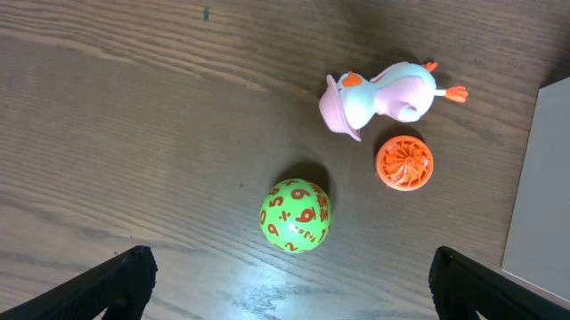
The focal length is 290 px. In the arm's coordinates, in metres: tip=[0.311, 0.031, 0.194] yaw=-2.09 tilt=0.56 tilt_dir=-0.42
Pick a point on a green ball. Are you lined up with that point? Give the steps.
Green ball: at (296, 212)
Spot straight below the gripper: (297, 218)
Error right in the picture: about 0.000 m
Error up in the picture: about 0.004 m
Picture right, in the arm's axes = (cos(yaw), sin(yaw)) = (cos(-2.09), sin(-2.09)) = (-0.496, -0.868)
Picture up, in the arm's axes = (-sin(yaw), cos(yaw)) = (0.868, -0.496)
Move = error right * picture right + error up * picture up = 0.000 * (-0.496, -0.868) + 0.004 * (0.868, -0.496) = (0.003, -0.002) m
Goal = tip + move = (0.311, 0.031) + (0.003, -0.002) = (0.314, 0.029) m
Length of the move = sqrt(0.003^2 + (-0.002)^2) = 0.004 m
Lined up (within 0.02 m)? 0.004 < 0.02, so yes
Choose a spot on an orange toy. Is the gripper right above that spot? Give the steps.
Orange toy: at (404, 158)
Spot straight below the gripper: (297, 218)
Error right in the picture: about 0.099 m
Error up in the picture: about 0.052 m
Picture right, in the arm's axes = (cos(yaw), sin(yaw)) = (cos(-2.09), sin(-2.09)) = (-0.496, -0.868)
Picture up, in the arm's axes = (-sin(yaw), cos(yaw)) = (0.868, -0.496)
Move = error right * picture right + error up * picture up = 0.099 * (-0.496, -0.868) + 0.052 * (0.868, -0.496) = (-0.004, -0.112) m
Goal = tip + move = (0.311, 0.031) + (-0.004, -0.112) = (0.307, -0.081) m
Length of the move = sqrt((-0.004)^2 + (-0.112)^2) = 0.112 m
Lined up (within 0.02 m)? 0.112 >= 0.02, so no
